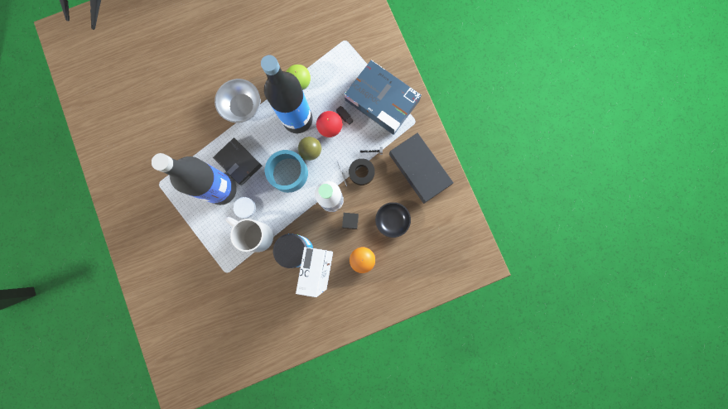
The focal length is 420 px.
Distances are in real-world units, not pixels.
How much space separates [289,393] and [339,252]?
97.8 centimetres

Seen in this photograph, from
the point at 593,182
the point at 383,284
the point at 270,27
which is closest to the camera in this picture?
the point at 383,284

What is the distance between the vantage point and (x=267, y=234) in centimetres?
94.7

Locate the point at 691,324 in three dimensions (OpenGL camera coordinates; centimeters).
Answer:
(134.1, -48.8, -170.3)

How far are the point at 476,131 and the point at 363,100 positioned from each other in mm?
956

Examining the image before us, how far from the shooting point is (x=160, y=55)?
1.062 m

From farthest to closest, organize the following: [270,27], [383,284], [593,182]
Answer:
[593,182]
[270,27]
[383,284]

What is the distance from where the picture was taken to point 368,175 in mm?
997

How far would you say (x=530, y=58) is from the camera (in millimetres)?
1852

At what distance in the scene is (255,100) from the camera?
103.3cm

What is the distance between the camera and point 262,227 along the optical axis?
922 mm

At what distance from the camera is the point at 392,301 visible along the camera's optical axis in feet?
3.215

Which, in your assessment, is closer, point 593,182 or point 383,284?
point 383,284

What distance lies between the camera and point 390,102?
0.995 meters

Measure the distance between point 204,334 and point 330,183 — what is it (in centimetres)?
46.7

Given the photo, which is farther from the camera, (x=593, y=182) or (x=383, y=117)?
(x=593, y=182)

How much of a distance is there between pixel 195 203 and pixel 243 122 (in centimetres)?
23.0

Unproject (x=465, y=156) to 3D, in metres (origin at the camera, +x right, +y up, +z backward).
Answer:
(0.437, 0.207, -1.799)

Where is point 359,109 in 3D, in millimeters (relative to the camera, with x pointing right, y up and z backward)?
(-12, 236, -1031)

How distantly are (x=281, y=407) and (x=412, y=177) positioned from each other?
3.968 ft

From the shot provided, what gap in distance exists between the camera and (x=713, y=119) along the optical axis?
71.24 inches

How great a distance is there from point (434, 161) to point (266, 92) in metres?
0.411
